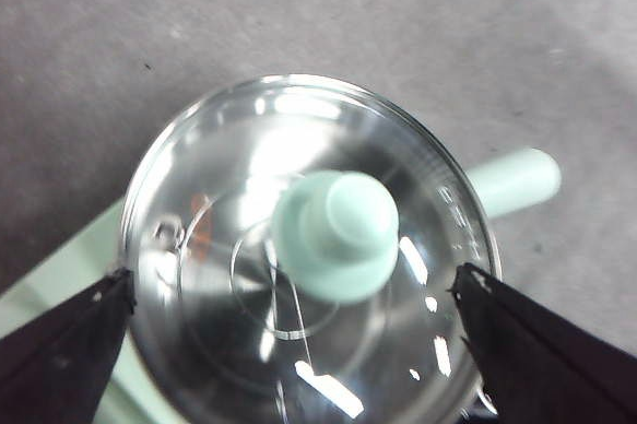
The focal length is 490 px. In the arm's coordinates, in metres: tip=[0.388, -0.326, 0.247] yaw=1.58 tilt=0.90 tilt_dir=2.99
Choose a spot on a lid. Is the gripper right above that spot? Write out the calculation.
Lid: at (309, 261)
Where the gripper would land: (257, 341)
Offset right in the picture ≈ 0.014 m
Offset up in the picture ≈ 0.021 m
Picture right, in the arm's axes = (cos(yaw), sin(yaw)) = (cos(1.58), sin(1.58)) = (-0.009, 1.000)
Picture up, in the arm's axes = (-sin(yaw), cos(yaw)) = (-1.000, -0.009)
Move = offset right · picture right + offset up · picture up = 0.014 · (-0.009, 1.000) + 0.021 · (-1.000, -0.009) = (-0.021, 0.014) m
Target = tip + move = (0.388, -0.326) + (-0.021, 0.014) = (0.367, -0.312) m
Length of the move = √((-0.021)² + 0.014²) = 0.025 m
Lined up (within 0.02 m)? 0.025 ≥ 0.02, so no
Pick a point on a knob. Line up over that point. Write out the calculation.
Knob: at (337, 233)
Where the gripper would land: (257, 341)
Offset right in the picture ≈ 0.019 m
Offset up in the picture ≈ 0.025 m
Picture right, in the arm's axes = (cos(yaw), sin(yaw)) = (cos(1.58), sin(1.58)) = (-0.009, 1.000)
Picture up, in the arm's axes = (-sin(yaw), cos(yaw)) = (-1.000, -0.009)
Move = offset right · picture right + offset up · picture up = 0.019 · (-0.009, 1.000) + 0.025 · (-1.000, -0.009) = (-0.025, 0.019) m
Target = tip + move = (0.388, -0.326) + (-0.025, 0.019) = (0.363, -0.307) m
Length of the move = √((-0.025)² + 0.019²) = 0.031 m
Lined up before the move (within 0.02 m)? 0.031 ≥ 0.02, so no
